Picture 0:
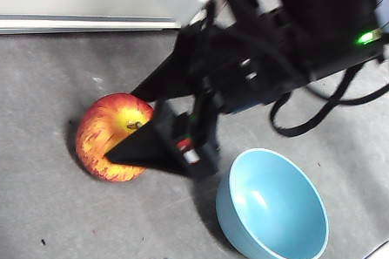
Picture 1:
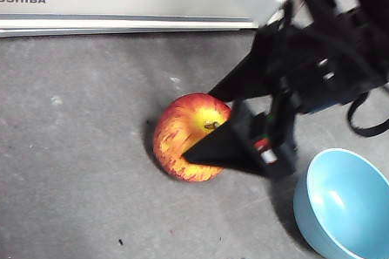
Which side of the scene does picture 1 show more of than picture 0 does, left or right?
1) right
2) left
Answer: 2) left
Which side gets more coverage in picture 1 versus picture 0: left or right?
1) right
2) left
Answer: 2) left
